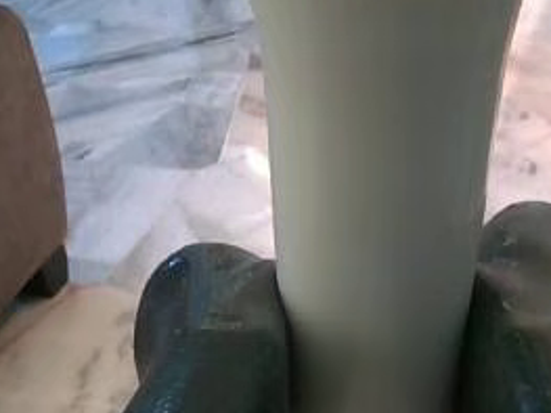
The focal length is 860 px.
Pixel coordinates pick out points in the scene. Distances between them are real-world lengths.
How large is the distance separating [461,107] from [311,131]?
0.013 m

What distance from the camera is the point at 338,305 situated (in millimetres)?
81

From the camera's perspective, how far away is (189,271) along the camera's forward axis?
9.7 cm

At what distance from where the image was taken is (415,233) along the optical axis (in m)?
0.076

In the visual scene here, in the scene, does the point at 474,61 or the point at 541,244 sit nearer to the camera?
the point at 474,61

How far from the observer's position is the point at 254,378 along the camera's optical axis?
2.85 inches

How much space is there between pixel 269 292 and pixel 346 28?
1.20 inches

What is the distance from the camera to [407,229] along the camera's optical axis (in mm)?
75

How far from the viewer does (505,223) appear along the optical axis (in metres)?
0.104

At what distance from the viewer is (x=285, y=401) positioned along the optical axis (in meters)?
0.075

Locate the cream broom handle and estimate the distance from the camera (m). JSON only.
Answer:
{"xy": [392, 143], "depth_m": 0.070}

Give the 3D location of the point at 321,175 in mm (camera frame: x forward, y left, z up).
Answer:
(74, -4, 3)

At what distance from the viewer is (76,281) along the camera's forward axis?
1.346m

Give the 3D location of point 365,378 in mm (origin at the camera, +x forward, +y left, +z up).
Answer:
(85, -9, -17)

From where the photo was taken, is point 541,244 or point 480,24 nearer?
point 480,24
